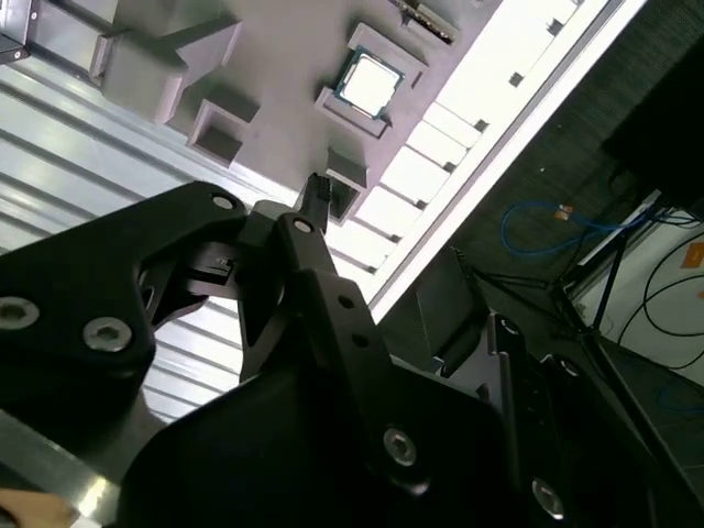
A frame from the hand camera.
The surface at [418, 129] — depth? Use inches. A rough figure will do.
13 in
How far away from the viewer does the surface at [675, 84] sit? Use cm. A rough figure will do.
111 cm
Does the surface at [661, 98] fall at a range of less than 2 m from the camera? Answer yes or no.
yes
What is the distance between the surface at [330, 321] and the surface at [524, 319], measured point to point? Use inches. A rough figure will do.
64 in
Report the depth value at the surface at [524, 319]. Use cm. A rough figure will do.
156 cm
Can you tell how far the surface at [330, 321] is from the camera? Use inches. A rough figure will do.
3 in
